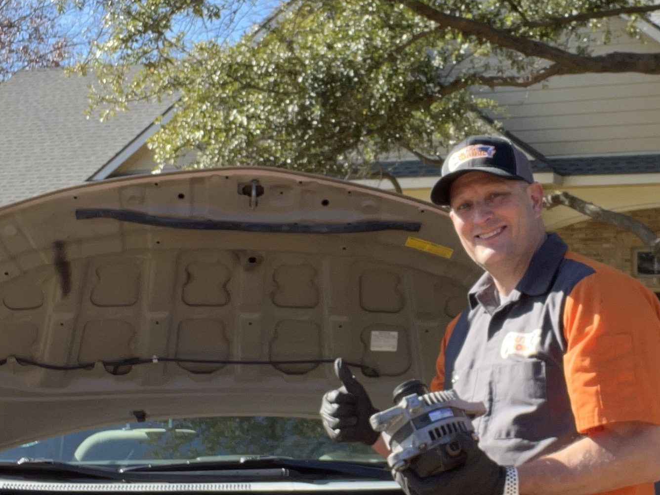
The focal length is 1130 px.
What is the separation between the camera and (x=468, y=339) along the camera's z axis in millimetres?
2755

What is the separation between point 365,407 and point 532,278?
0.58 meters

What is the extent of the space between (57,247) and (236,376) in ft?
2.85

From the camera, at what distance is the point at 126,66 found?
38.4ft

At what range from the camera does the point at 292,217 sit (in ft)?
11.6

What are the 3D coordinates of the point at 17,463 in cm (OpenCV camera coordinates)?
(-106, 73, 376)

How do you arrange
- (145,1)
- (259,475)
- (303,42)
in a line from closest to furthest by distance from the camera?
(259,475) → (145,1) → (303,42)

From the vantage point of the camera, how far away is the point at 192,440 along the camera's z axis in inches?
157

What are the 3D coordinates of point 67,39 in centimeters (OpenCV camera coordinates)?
(-874, -692, 3808)

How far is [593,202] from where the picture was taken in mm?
15402

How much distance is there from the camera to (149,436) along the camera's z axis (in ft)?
13.3

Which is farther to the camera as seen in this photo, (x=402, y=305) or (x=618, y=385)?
(x=402, y=305)

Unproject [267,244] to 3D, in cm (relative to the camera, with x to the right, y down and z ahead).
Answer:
(-20, -1, 371)

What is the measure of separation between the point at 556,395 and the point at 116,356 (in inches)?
78.8

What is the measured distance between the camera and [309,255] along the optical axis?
12.4ft

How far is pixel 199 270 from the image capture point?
3834mm

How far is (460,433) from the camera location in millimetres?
2143

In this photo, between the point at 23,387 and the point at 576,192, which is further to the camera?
the point at 576,192

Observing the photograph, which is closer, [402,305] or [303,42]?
[402,305]

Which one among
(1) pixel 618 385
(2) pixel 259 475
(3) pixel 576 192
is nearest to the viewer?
(1) pixel 618 385

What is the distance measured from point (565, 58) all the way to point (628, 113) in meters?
5.03

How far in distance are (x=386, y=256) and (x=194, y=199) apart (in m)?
0.71

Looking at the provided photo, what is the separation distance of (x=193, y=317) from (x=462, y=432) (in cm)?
197
